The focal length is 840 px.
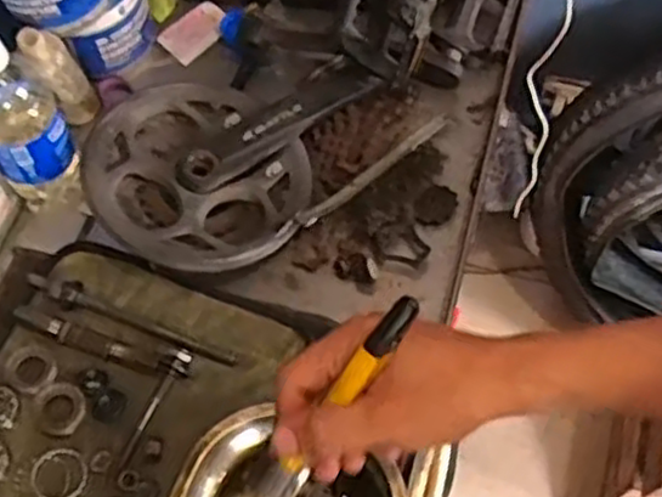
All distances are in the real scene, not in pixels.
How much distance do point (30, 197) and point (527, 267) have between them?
1.064 metres

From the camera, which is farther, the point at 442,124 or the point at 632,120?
the point at 632,120

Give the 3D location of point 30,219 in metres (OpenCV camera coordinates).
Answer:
(-0.251, -0.024, 0.704)

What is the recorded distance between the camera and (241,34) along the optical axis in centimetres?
74.8

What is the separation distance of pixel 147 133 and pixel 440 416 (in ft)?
1.324

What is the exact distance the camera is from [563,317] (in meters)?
1.567

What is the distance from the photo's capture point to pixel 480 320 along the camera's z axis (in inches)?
59.77

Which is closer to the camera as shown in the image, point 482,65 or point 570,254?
point 482,65

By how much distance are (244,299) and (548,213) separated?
769 mm

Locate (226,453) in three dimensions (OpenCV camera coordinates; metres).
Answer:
(-0.070, 0.137, 0.556)

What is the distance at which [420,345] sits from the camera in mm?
430

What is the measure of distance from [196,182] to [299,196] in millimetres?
84

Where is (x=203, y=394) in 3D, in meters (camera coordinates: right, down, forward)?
(-0.094, 0.107, 0.612)

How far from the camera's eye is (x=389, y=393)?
424 millimetres

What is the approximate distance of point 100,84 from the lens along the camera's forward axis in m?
0.753

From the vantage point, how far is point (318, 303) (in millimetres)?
651

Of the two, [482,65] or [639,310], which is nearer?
[482,65]

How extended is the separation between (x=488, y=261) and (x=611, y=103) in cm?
48.7

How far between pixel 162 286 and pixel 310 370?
25.4 cm

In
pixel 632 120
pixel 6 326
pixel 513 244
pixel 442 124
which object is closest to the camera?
pixel 6 326

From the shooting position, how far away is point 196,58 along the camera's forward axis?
781 millimetres

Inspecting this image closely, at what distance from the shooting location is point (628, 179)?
46.58 inches

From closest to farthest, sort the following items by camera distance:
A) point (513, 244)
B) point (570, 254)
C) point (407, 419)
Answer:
1. point (407, 419)
2. point (570, 254)
3. point (513, 244)
